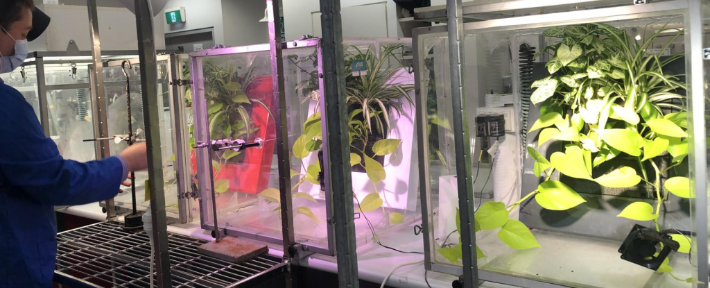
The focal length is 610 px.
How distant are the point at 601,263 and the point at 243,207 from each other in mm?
1311

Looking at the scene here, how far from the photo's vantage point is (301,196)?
2.18m

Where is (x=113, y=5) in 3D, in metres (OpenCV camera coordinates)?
(-1.96, -1.12, 4.96)

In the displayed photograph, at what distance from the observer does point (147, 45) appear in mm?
1446

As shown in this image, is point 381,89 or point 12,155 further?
point 381,89

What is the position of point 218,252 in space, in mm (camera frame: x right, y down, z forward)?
(-479, 380, 2145)

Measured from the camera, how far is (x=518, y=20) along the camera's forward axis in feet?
5.32

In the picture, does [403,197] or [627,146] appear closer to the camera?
[627,146]

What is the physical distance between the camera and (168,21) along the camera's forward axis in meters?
5.59

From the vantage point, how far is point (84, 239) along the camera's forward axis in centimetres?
251

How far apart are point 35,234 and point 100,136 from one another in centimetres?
135

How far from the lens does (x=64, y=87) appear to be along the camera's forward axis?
304 cm

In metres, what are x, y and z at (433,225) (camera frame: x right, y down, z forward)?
(0.24, 0.25, 1.90)

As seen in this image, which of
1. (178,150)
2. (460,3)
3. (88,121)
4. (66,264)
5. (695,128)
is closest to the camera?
(695,128)

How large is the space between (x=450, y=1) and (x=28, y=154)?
1.08m

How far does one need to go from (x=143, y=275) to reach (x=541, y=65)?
4.69ft

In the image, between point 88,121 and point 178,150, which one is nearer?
point 178,150

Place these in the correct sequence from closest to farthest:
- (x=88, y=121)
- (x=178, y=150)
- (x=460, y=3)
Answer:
(x=460, y=3) < (x=178, y=150) < (x=88, y=121)

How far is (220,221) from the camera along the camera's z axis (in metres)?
2.41

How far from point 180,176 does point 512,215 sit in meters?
1.47

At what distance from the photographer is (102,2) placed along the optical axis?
4.93 metres

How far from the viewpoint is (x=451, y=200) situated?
75.7 inches

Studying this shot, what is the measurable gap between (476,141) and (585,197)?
13.4 inches
